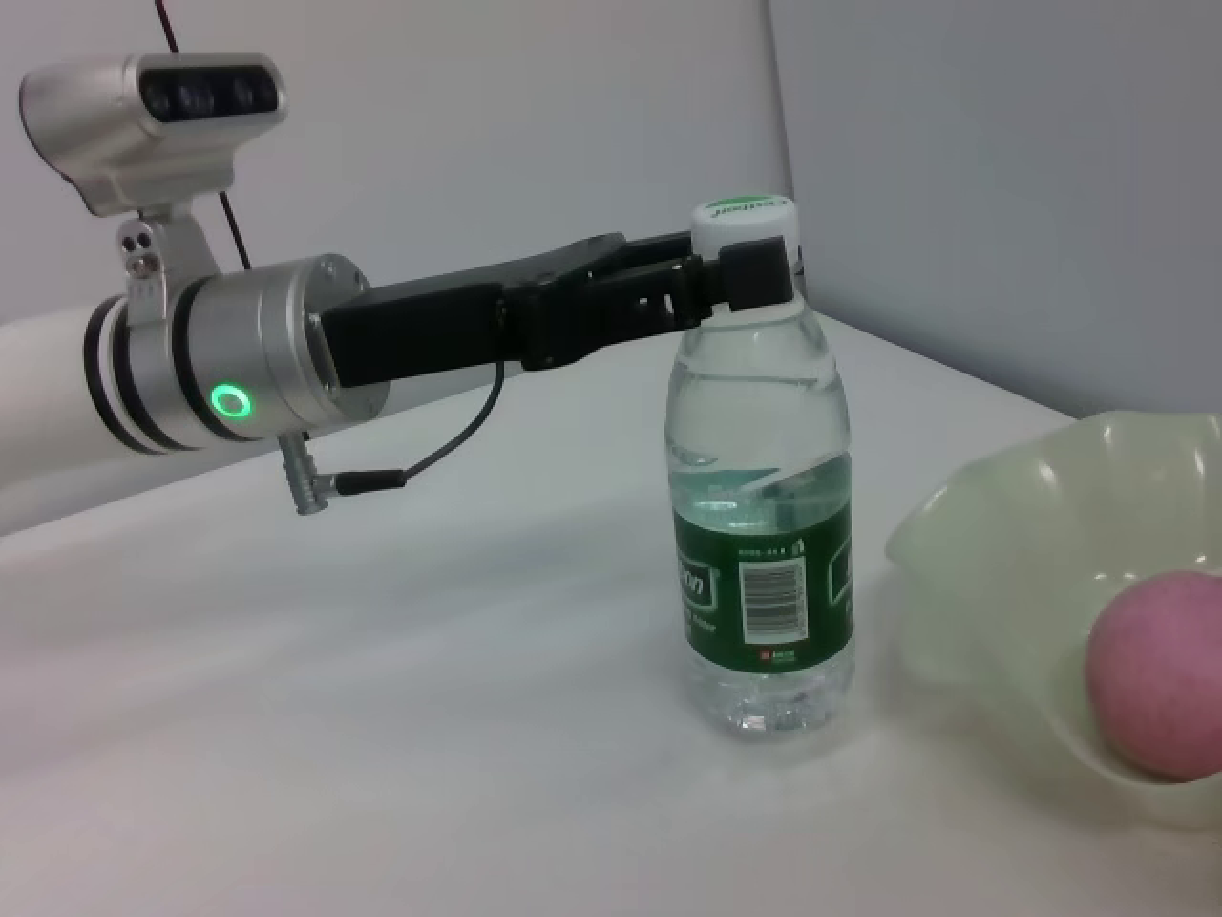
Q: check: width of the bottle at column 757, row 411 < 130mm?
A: Yes.
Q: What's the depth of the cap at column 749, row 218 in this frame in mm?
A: 333mm.
